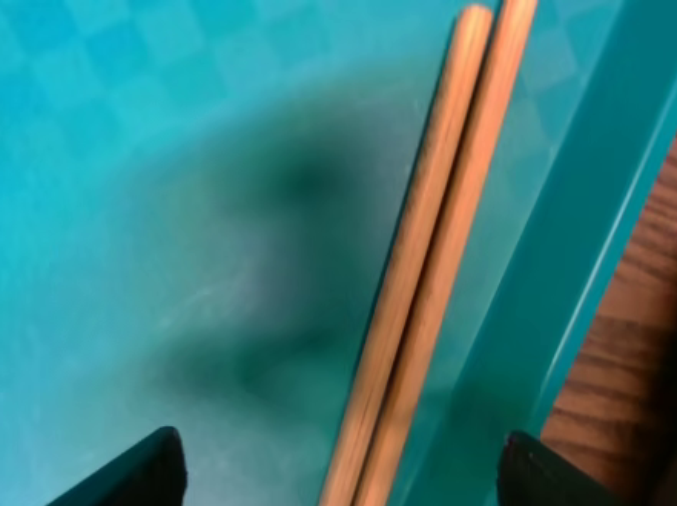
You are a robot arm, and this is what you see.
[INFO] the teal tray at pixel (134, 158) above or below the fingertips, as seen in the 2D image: above
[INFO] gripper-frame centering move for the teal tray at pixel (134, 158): left 46mm / up 48mm
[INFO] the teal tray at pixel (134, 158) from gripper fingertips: 78mm
